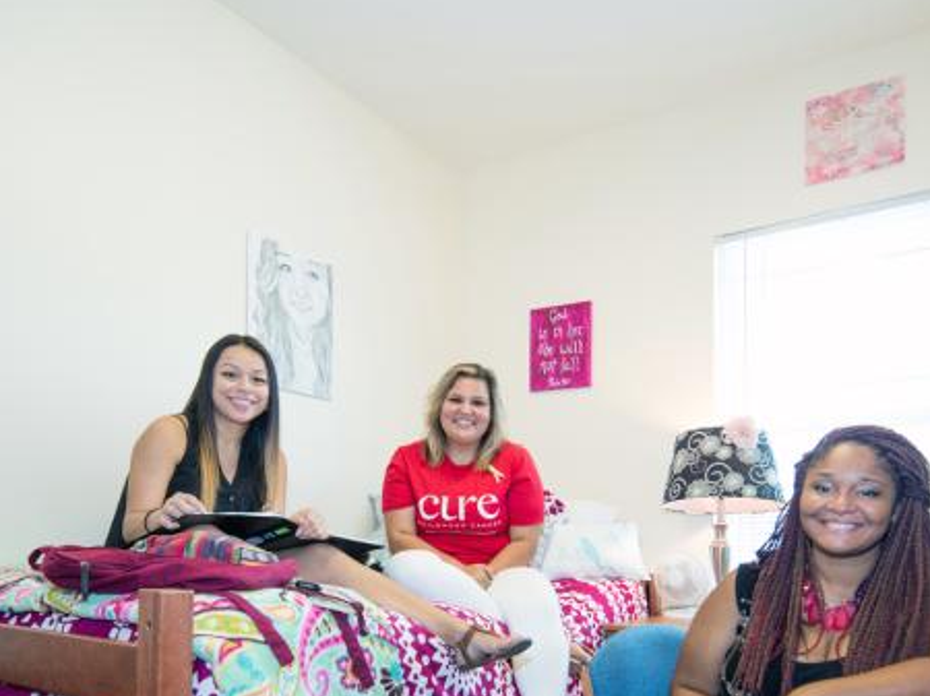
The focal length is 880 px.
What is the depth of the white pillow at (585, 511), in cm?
342.2
